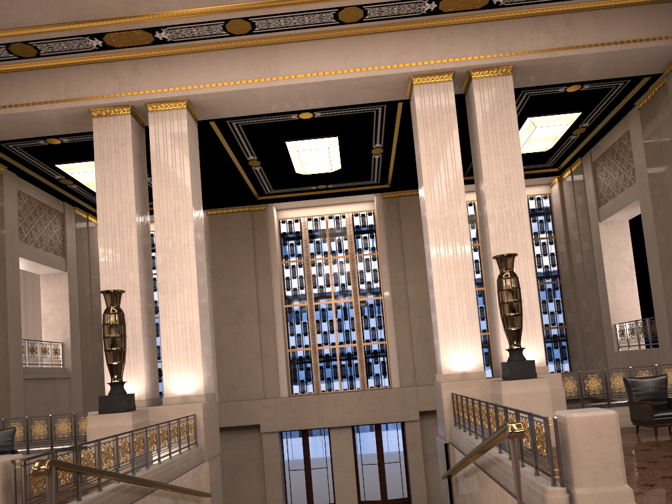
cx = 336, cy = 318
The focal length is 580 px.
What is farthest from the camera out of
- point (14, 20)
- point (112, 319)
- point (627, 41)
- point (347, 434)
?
point (347, 434)

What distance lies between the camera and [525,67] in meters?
10.2

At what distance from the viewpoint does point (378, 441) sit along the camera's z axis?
16388 millimetres

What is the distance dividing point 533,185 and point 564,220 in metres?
1.54

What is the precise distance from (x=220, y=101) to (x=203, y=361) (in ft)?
15.5

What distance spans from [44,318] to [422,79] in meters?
11.2

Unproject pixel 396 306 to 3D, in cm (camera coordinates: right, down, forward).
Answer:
(173, -35, 1661)

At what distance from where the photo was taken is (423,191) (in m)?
10.1

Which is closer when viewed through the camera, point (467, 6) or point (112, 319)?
point (112, 319)

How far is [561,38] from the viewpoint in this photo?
9.97m

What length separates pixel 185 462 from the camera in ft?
28.0

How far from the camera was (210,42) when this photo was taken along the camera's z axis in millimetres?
10197

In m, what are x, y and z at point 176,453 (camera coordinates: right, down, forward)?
(-2.62, 2.23, 9.51)

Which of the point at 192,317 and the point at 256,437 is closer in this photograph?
the point at 192,317

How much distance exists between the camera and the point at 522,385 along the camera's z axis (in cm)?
808

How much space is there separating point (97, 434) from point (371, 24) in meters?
8.07

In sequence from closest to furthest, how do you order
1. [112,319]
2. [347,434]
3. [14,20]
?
[112,319] → [14,20] → [347,434]

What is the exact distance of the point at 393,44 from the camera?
398 inches

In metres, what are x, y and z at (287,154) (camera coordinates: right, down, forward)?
(-1.15, -3.90, 13.76)

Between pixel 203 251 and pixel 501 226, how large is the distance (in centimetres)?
535

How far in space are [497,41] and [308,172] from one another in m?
5.82

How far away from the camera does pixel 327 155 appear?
13.5 metres
